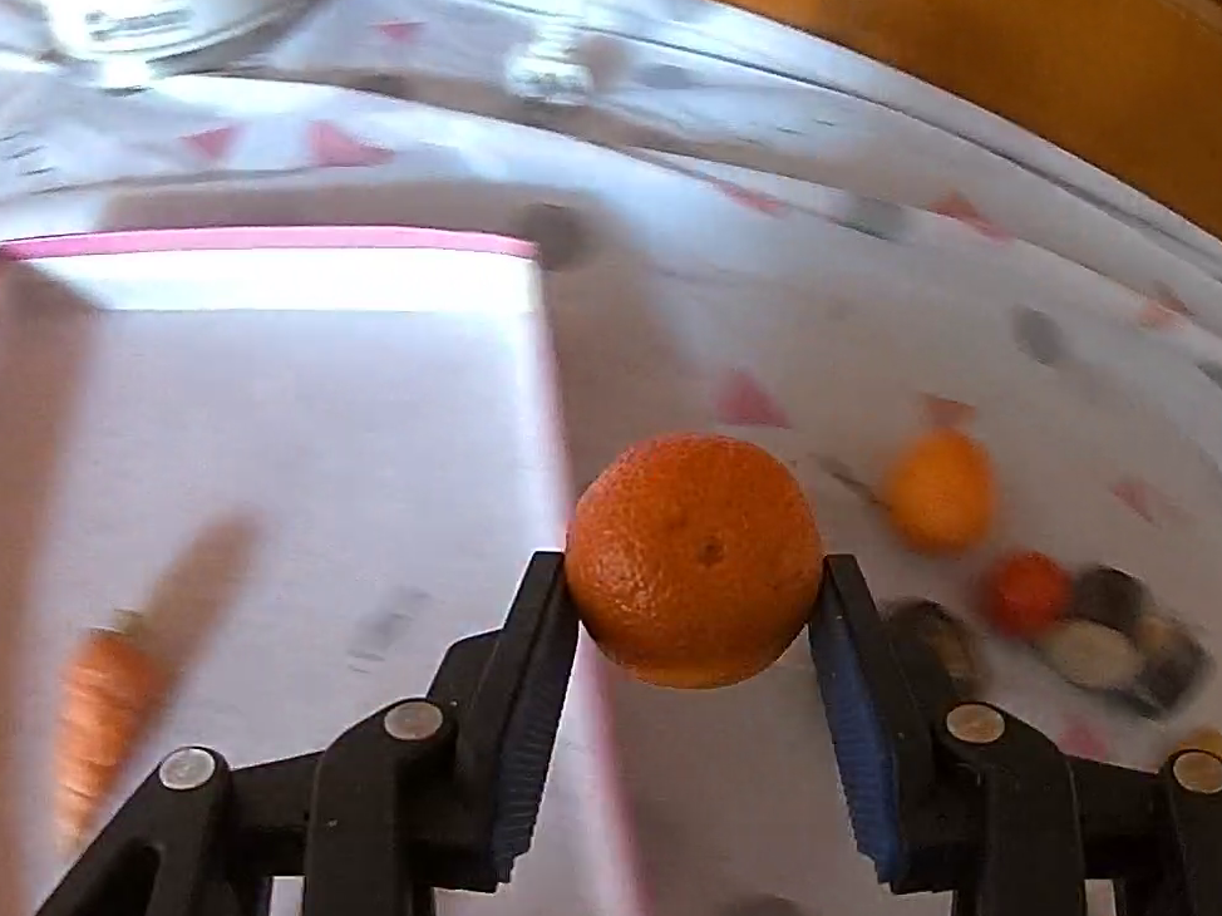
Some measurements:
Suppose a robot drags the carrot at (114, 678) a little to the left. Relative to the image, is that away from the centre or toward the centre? away from the centre
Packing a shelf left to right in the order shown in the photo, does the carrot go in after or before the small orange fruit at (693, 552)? before
